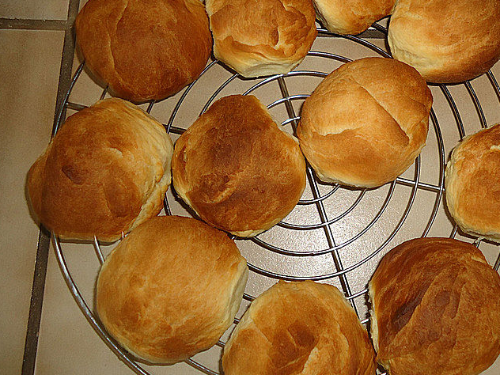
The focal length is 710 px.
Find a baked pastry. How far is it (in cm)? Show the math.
Location: (171, 288)
Edge pixels: (112, 335), (231, 240)
Span in the image = √((231 - 112)² + (335 - 240)²) = 152 px
True span ≈ 9.2 cm
Depth = focal length · true span / span in the image = 710 · 9.2 / 152 = 43.0 cm
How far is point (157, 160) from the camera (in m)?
0.457
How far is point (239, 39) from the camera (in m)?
0.461
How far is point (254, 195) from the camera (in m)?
0.439
